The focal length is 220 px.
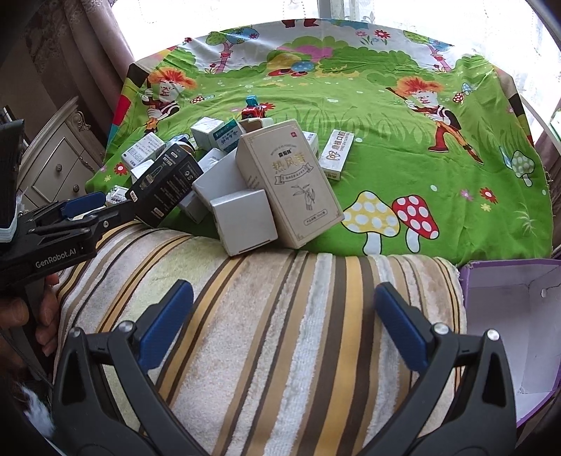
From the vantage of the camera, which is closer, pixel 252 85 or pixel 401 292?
pixel 401 292

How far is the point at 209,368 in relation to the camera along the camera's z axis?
8.1 centimetres

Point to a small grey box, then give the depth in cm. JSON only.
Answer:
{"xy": [245, 221], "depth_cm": 15.4}

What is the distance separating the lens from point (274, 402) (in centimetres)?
7.0

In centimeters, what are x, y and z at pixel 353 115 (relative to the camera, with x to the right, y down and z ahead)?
(11.2, -16.6, 30.7)

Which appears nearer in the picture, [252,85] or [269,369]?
[269,369]

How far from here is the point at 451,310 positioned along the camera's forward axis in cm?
10.4

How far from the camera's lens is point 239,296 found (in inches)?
4.62

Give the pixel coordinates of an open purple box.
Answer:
(508, 316)

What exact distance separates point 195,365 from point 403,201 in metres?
0.242

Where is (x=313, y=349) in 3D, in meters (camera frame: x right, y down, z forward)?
(0.014, 0.063, 0.089)

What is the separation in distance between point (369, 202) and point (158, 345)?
0.223m

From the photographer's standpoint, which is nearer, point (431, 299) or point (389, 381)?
point (389, 381)

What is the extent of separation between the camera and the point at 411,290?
0.116 meters

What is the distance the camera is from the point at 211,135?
27.4 centimetres

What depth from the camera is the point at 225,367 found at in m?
0.082

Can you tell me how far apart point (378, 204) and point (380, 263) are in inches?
3.80

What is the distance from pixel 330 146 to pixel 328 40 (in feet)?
1.361

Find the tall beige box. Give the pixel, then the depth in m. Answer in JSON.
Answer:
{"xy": [291, 182], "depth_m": 0.160}

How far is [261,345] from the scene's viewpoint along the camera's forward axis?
92 mm
